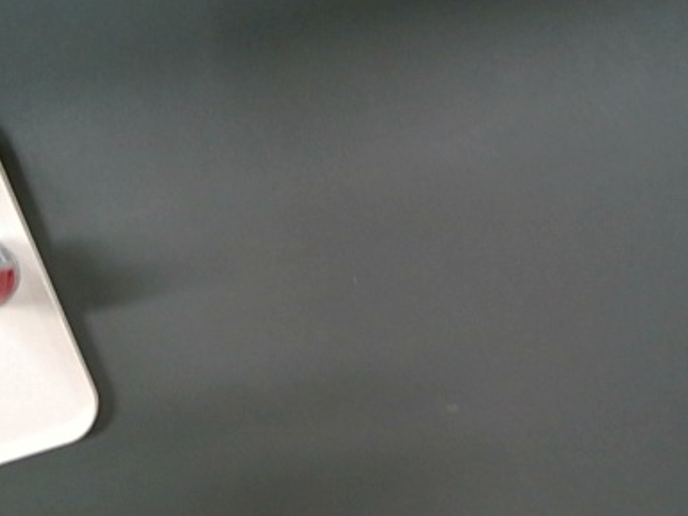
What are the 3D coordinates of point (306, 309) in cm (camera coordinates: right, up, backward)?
(-2.8, -4.0, -53.4)

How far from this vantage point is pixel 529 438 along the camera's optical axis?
20.75 inches

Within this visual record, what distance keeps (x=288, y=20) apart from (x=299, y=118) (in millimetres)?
69

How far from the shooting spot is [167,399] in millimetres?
552

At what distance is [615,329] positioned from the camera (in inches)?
20.16

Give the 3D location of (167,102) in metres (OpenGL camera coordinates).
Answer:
(-0.128, 0.113, -0.528)

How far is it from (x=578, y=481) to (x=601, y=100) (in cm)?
29.6

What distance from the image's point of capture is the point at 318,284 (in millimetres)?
531

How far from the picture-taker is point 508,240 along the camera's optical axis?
1.684 feet

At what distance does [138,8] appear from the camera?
1.717 feet

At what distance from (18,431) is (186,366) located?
0.489 feet

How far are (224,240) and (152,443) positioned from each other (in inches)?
6.93

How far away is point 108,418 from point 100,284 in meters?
0.108

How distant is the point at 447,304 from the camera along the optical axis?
523 millimetres

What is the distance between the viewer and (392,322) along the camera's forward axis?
52.8 cm

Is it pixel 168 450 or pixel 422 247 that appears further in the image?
pixel 168 450

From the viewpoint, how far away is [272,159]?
525 millimetres

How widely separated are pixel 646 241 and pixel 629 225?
0.058 ft

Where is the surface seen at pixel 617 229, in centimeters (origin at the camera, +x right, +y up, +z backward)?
(20.6, 2.2, -50.5)

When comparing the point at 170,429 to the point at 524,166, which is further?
the point at 170,429

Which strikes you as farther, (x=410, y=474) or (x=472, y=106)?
(x=410, y=474)
